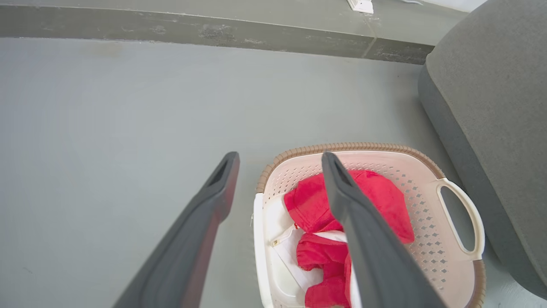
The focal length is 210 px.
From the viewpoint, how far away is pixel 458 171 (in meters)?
0.416

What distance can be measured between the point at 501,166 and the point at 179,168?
549 mm

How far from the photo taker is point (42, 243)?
0.906 feet

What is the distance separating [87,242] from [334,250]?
1.151 ft

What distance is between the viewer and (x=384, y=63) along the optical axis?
2.060ft

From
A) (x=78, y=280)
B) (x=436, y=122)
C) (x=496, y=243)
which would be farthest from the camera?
(x=436, y=122)

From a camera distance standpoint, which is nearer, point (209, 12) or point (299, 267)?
point (299, 267)

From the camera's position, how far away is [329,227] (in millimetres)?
281

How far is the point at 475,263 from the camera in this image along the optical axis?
240mm

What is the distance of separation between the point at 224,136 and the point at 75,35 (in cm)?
41.0

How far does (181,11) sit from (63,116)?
30.7cm

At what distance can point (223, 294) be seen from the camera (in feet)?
0.981

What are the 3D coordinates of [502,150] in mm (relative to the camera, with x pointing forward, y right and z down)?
(330, 383, 6)

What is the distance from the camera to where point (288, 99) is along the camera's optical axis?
486 mm

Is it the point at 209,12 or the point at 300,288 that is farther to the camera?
the point at 209,12

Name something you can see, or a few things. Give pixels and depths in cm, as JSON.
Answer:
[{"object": "raised step", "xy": [171, 30], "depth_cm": 46.8}]

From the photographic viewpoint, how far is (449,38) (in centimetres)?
41.3

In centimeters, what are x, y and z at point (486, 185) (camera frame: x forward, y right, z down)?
(35.5, 38.1, 6.7)
